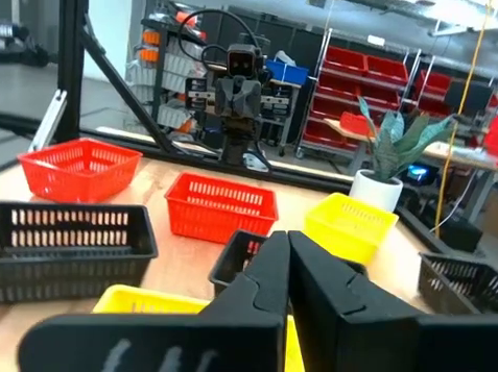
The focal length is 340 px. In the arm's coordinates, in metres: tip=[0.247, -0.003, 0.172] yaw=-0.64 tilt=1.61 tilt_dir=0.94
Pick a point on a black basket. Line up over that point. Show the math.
Black basket: pixel (14, 269)
Where the gripper would land: below the image
Gap right in the image ≈ -0.177 m
Gap up in the image ≈ 0.134 m
Image right, in the arm's axes = (cos(yaw), sin(yaw)) = (cos(-0.64), sin(-0.64)) = (0.802, -0.597)
Image up, in the arm's axes = (-sin(yaw), cos(yaw)) = (0.597, 0.802)
Move = gap right * image right + gap up * image up = -0.177 * (0.802, -0.597) + 0.134 * (0.597, 0.802) = (-0.062, 0.213) m
New position = tip + move = (0.247, -0.003) + (-0.062, 0.213) = (0.185, 0.210) m
Length of the move = sqrt((-0.062)^2 + 0.213^2) = 0.222 m
Lined up before moving (within 0.02 m)? 0.222 >= 0.02, so no
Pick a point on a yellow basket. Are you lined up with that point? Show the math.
Yellow basket: pixel (124, 299)
Where the gripper would land: below the image
Gap right in the image ≈ -0.083 m
Gap up in the image ≈ 0.116 m
Image right, in the arm's axes = (cos(yaw), sin(yaw)) = (cos(-0.64), sin(-0.64)) = (0.802, -0.597)
Image up, in the arm's axes = (-sin(yaw), cos(yaw)) = (0.597, 0.802)
Move = gap right * image right + gap up * image up = -0.083 * (0.802, -0.597) + 0.116 * (0.597, 0.802) = (0.003, 0.143) m
New position = tip + move = (0.247, -0.003) + (0.003, 0.143) = (0.250, 0.140) m
Length of the move = sqrt(0.003^2 + 0.143^2) = 0.143 m
Lined up (within 0.02 m)? 0.143 >= 0.02, so no
